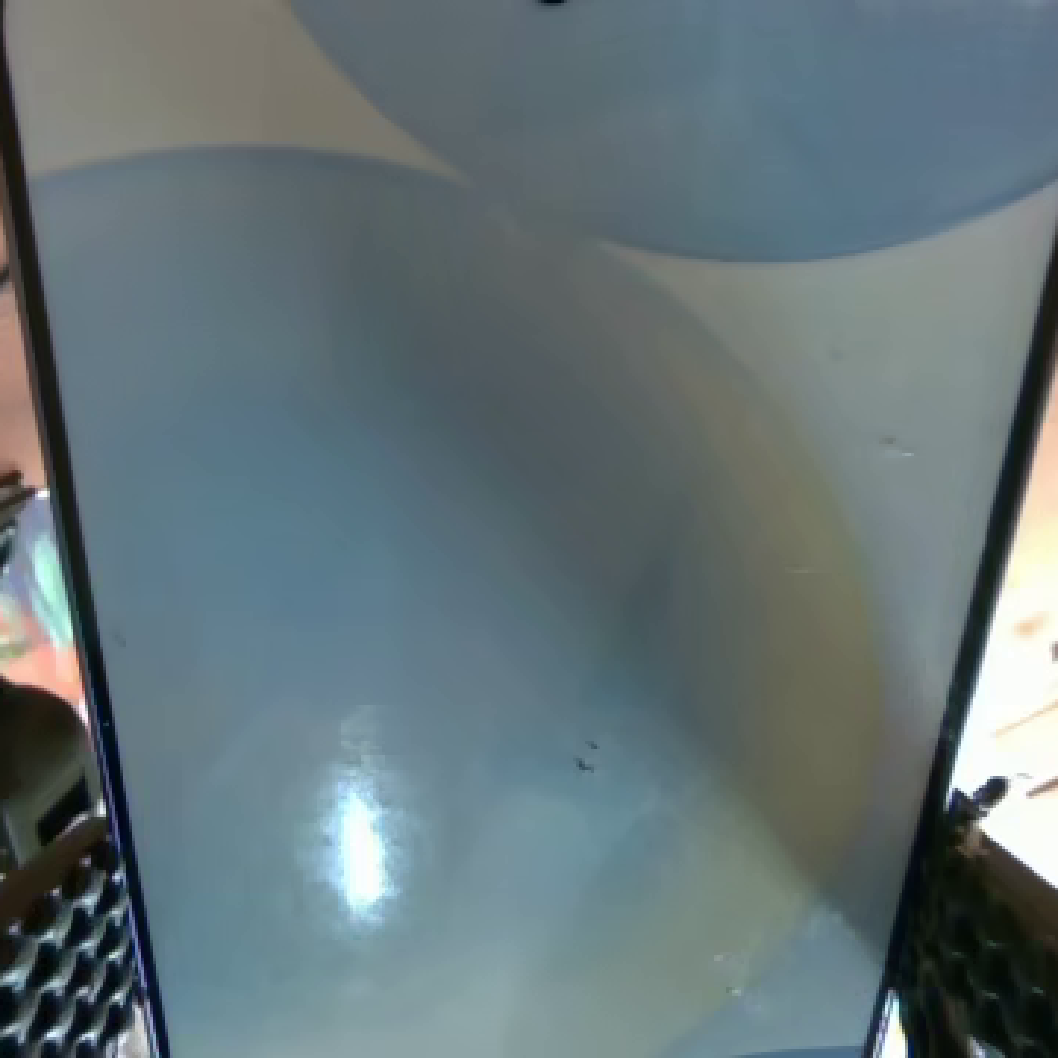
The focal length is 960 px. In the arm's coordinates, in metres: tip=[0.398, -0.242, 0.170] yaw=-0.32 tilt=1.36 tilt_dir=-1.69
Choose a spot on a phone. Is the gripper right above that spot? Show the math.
Phone: pixel (548, 295)
Spot straight below the gripper: (472, 868)
Gap right in the picture: about 0.041 m
Gap up in the picture: about 0.019 m
Picture right, in the arm's axes = (cos(yaw), sin(yaw)) = (cos(-0.32), sin(-0.32)) = (0.949, -0.315)
Picture up, in the arm's axes = (-sin(yaw), cos(yaw)) = (0.315, 0.949)
Move = gap right * picture right + gap up * picture up = 0.041 * (0.949, -0.315) + 0.019 * (0.315, 0.949) = (0.045, 0.005) m
New position = tip + move = (0.398, -0.242) + (0.045, 0.005) = (0.443, -0.237) m
Length of the move = sqrt(0.045^2 + 0.005^2) = 0.045 m
Lined up (within 0.02 m)? 0.045 >= 0.02, so no
